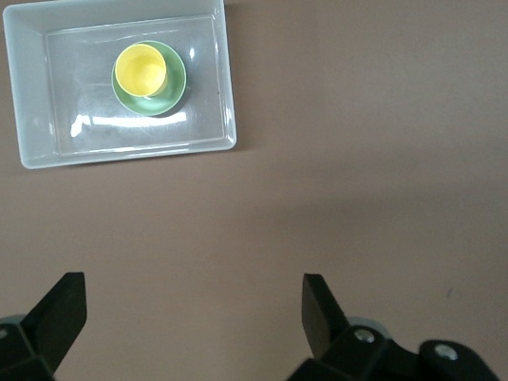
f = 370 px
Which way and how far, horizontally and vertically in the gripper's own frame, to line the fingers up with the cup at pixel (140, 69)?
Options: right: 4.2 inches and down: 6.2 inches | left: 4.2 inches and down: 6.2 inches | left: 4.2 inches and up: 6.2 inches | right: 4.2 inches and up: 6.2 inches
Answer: left: 4.2 inches and up: 6.2 inches
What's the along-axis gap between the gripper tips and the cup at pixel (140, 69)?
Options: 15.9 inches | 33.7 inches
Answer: 15.9 inches
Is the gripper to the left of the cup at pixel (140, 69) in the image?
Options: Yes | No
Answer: No
